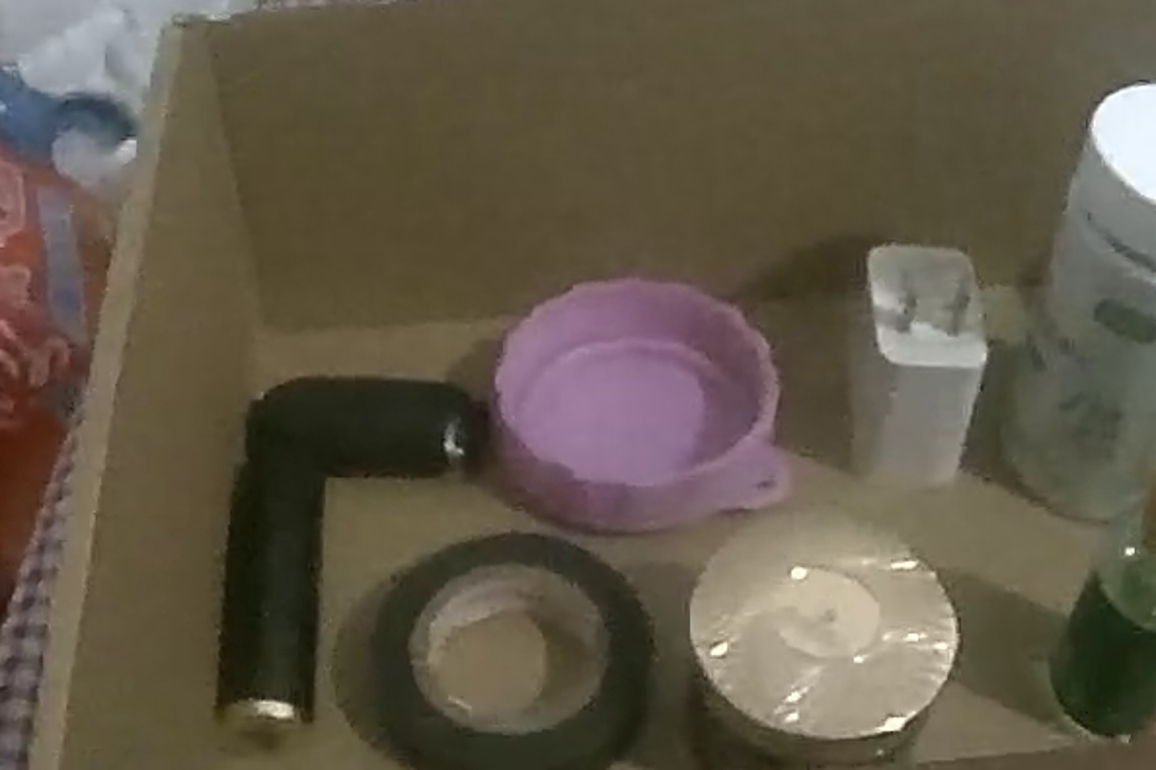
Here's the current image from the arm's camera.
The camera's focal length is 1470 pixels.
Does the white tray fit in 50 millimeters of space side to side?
I can't tell, because I don't see any white tray.
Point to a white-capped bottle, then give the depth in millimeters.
(1149, 312), 299 millimeters
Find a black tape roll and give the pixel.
(515, 663)
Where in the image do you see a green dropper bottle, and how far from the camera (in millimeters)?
(1149, 595), 280 millimeters
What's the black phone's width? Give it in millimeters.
The camera can't see the black phone from here.
